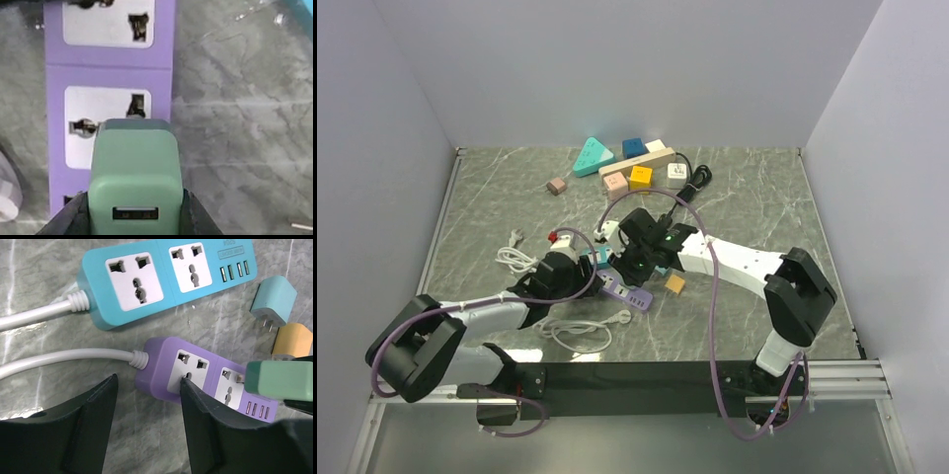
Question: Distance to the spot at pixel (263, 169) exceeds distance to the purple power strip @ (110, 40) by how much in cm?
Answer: 4.1

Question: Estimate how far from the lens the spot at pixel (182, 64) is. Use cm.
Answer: 20.7

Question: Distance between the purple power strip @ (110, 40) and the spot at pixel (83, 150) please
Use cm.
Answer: 4.5

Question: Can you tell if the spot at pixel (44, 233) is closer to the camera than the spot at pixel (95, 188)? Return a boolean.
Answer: true

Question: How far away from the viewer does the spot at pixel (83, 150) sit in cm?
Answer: 18.8

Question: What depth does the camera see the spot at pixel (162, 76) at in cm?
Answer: 17.8

